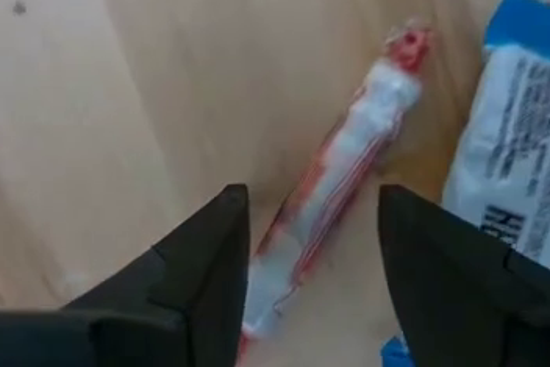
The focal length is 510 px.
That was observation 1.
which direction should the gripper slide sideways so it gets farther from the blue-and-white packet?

left

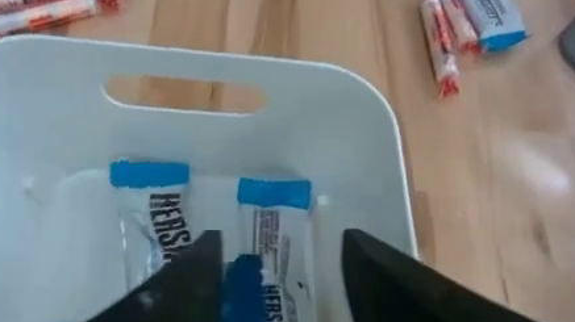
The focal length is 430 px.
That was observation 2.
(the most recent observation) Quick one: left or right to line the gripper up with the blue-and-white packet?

left

